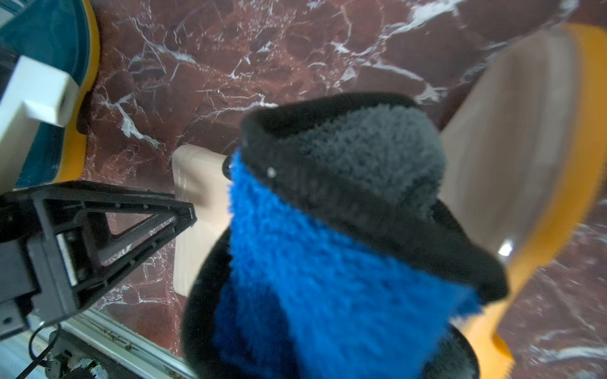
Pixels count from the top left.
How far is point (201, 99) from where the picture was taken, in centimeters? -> ~24.7 cm
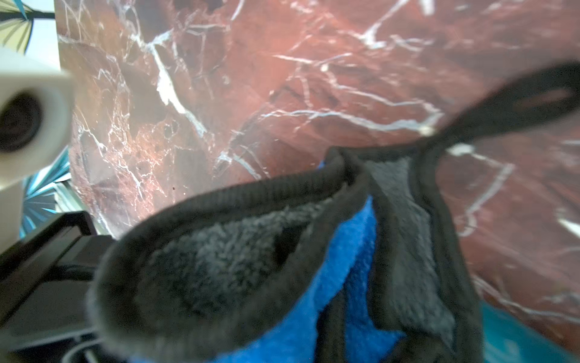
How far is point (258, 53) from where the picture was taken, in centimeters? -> ~12.3 cm
